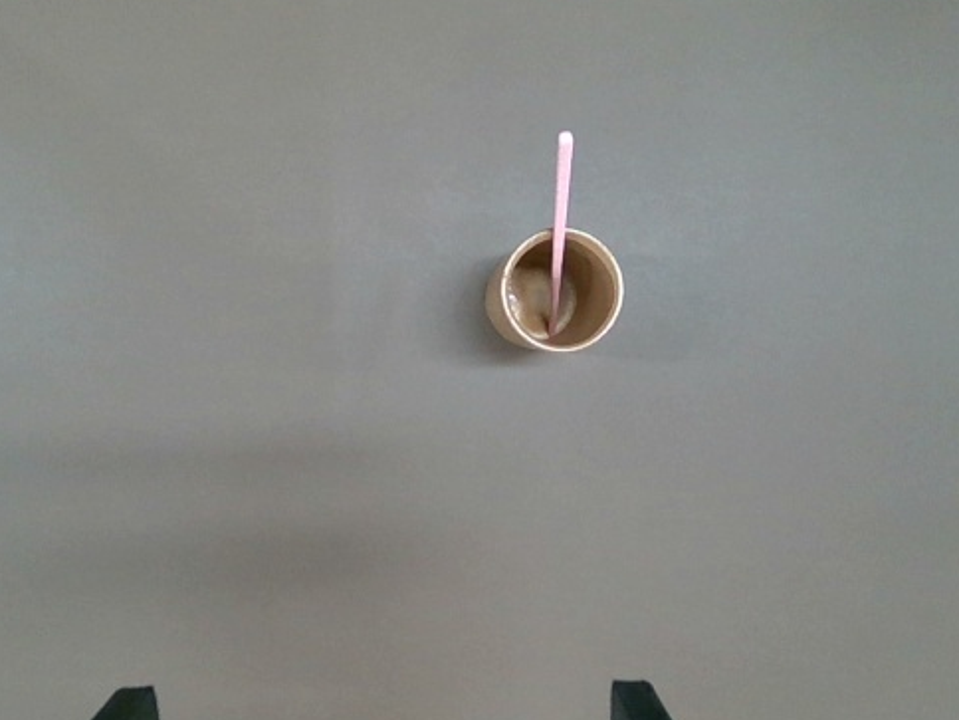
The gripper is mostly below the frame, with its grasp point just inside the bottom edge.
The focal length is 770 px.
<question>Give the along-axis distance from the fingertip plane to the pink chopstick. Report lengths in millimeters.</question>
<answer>354 millimeters or so.</answer>
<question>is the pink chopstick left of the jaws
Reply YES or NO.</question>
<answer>NO</answer>
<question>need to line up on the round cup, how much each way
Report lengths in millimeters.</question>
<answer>Slide 133 millimeters right and 105 millimeters up.</answer>
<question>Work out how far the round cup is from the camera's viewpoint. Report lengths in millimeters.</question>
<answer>Looks like 553 millimeters.</answer>
